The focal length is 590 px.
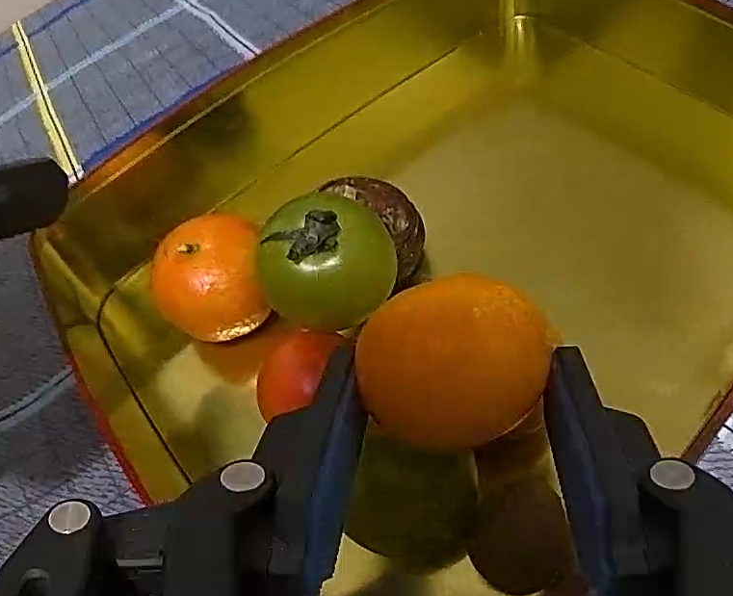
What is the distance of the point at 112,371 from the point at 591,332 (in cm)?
14.8

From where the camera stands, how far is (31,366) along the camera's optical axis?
20.0cm

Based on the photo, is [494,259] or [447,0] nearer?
[494,259]

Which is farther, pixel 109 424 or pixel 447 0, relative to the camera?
pixel 447 0

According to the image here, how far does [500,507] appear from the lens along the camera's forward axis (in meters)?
0.146

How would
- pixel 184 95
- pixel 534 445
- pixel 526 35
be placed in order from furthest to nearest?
1. pixel 184 95
2. pixel 526 35
3. pixel 534 445

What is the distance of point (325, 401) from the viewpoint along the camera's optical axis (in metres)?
0.102

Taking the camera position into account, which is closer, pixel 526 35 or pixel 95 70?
pixel 526 35

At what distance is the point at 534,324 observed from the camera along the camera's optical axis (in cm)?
10.6

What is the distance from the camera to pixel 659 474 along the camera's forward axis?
0.243 feet

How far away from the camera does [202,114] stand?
189 mm

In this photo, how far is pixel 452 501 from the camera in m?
0.127

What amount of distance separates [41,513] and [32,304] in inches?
3.51

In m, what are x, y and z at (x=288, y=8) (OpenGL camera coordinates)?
(-0.048, 0.159, -0.302)

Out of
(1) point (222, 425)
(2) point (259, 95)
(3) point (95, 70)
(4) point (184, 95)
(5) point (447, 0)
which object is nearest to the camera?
(1) point (222, 425)

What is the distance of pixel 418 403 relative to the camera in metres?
0.104

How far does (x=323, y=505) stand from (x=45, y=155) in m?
0.269

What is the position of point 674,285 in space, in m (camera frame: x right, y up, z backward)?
(0.097, 0.002, -0.169)

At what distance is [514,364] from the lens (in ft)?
0.333

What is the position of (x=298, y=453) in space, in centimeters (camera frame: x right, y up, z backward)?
(-1.1, -2.4, -9.0)

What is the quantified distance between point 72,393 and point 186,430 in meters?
0.052

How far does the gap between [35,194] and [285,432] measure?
0.098 meters

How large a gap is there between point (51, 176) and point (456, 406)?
0.119 metres
